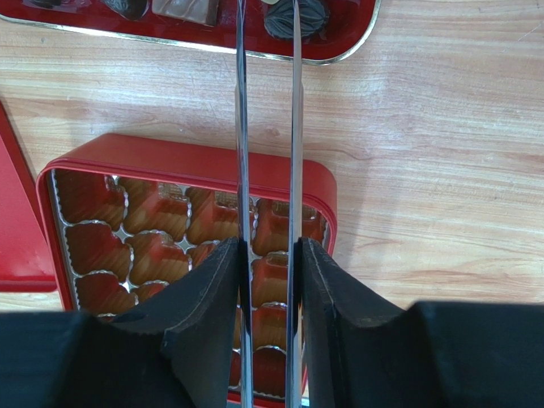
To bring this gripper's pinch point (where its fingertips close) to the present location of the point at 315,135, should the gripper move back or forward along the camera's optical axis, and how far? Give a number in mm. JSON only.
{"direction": "forward", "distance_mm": 90}

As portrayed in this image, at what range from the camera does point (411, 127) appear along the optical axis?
228mm

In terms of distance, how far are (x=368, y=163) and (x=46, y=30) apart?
0.23 meters

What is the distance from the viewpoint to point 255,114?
0.785 feet

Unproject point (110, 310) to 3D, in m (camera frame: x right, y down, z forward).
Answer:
(-0.127, 0.084, 0.286)

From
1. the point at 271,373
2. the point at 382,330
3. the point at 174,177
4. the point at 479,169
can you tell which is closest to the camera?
the point at 382,330

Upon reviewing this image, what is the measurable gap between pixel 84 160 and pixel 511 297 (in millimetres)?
311

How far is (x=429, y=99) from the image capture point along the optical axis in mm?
219

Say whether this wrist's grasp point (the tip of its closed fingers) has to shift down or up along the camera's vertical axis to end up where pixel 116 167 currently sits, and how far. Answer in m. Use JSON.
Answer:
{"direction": "up", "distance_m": 0.038}

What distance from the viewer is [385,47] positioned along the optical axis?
0.690 ft

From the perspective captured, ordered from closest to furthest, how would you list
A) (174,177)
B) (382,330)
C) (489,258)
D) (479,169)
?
(382,330), (174,177), (479,169), (489,258)

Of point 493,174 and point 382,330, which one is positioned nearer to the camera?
point 382,330

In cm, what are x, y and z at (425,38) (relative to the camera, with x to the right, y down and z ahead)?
(8.6, -9.3, 20.5)

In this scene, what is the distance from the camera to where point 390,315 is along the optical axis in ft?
0.23

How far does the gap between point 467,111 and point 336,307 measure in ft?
0.63

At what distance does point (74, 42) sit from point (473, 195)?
0.28m

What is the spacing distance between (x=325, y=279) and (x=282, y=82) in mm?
163

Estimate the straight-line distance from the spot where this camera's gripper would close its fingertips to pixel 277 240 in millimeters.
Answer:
118

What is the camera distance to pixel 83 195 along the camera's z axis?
0.791 ft

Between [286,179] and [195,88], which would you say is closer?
[286,179]

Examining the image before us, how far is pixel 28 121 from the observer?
0.27 metres

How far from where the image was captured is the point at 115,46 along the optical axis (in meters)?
0.23

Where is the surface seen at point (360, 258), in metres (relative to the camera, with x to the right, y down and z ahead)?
(0.067, 0.041, 0.276)

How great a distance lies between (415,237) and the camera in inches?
10.29

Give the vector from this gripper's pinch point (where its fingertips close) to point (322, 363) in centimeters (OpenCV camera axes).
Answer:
(1.1, 1.2, -8.4)

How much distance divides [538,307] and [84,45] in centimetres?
27.5
